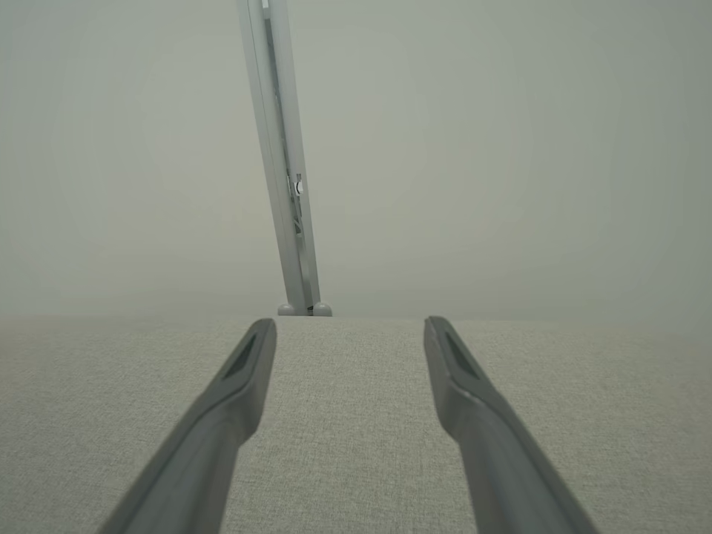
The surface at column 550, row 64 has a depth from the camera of 0.516 m.
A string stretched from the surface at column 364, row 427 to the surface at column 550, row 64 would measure 0.547 m.
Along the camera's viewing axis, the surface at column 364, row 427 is 0.262 m out.
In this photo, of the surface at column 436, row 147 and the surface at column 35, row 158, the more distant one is the surface at column 35, row 158.
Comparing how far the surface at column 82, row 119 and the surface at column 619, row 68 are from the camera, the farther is the surface at column 82, row 119.
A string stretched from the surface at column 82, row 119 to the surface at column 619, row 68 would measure 0.888 m.
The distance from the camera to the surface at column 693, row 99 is 0.496 m.
